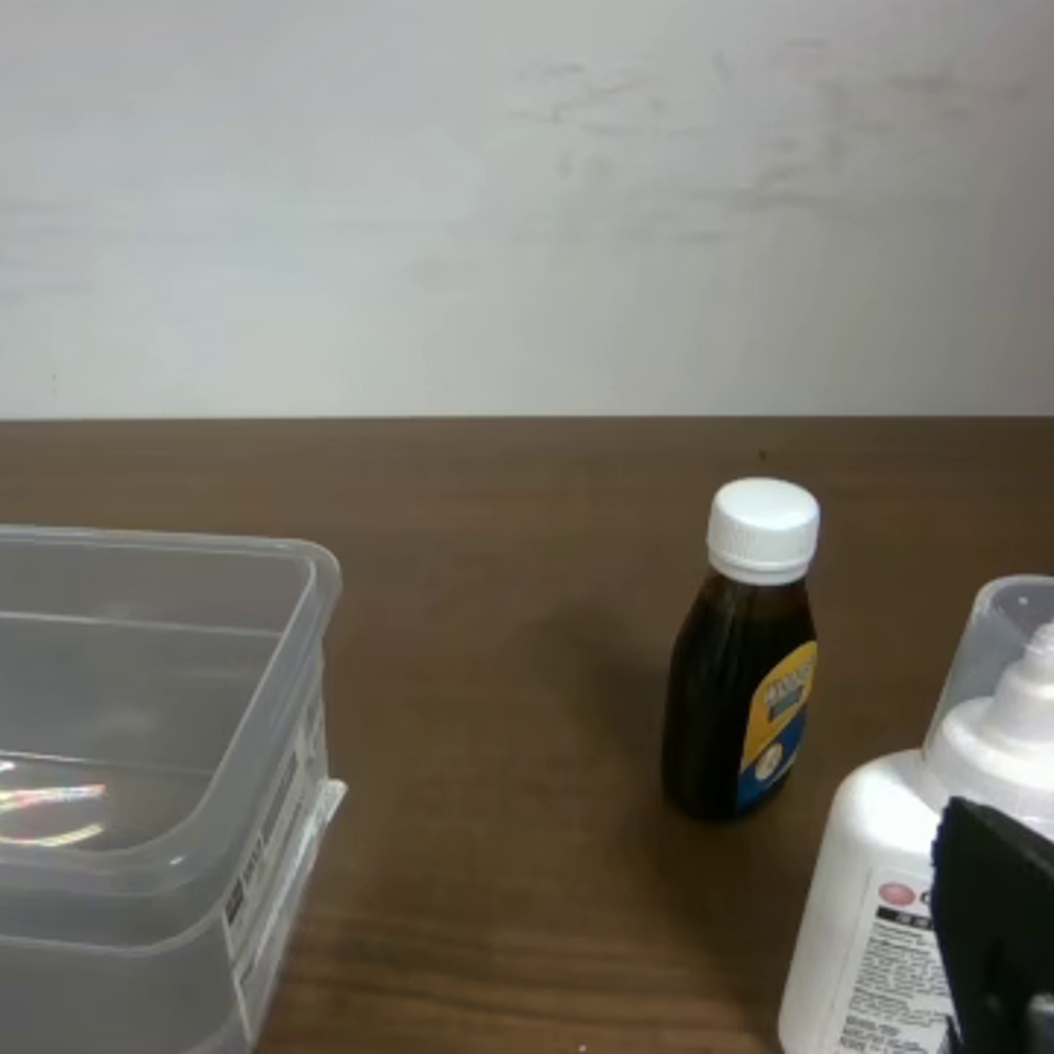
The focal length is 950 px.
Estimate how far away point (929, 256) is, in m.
0.545
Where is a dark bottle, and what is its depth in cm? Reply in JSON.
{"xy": [745, 660], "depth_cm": 28.6}
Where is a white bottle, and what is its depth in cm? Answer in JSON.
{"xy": [885, 853], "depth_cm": 19.4}
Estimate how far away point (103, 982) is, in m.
0.221
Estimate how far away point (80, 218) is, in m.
0.603
